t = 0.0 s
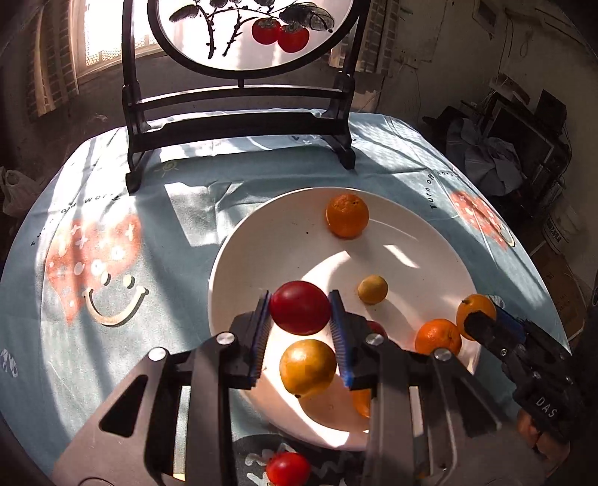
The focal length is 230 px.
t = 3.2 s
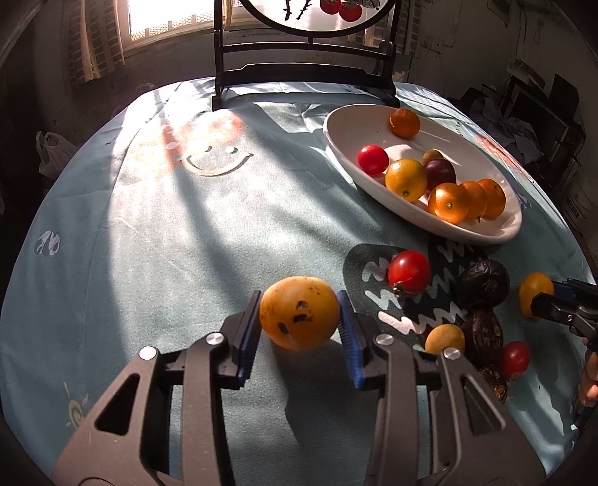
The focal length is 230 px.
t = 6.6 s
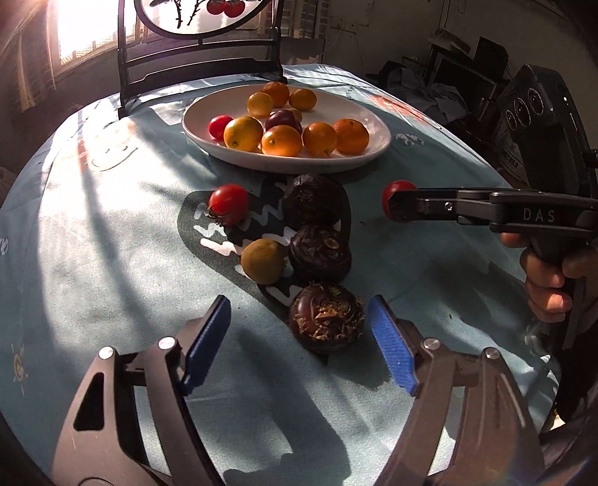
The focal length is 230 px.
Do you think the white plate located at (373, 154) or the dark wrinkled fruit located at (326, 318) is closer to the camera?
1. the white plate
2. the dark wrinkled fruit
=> 2.
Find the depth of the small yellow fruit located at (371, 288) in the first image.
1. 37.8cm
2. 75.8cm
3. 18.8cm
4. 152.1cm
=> 3.
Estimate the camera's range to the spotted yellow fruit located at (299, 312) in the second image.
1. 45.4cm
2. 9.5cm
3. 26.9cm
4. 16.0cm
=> 2.
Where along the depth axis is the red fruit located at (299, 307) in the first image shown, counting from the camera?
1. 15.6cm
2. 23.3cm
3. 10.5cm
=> 3.
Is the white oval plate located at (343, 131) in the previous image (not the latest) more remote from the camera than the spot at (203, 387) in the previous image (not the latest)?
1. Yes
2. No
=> 1.
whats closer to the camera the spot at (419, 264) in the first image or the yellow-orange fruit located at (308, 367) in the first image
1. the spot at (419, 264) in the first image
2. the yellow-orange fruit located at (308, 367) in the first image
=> 2.
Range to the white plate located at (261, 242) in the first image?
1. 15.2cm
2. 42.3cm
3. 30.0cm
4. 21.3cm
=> 4.
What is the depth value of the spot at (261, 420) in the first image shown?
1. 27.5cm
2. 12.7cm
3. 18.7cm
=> 2.
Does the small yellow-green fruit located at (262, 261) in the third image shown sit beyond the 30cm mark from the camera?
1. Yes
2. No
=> 2.
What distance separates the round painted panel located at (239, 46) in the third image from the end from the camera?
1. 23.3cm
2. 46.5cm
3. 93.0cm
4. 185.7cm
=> 1.
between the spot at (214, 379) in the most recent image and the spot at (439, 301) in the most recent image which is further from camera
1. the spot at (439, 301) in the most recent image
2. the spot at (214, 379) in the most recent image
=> 1.
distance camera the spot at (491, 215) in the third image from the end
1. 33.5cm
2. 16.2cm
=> 1.
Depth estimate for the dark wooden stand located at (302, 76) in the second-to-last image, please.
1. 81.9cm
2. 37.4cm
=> 2.
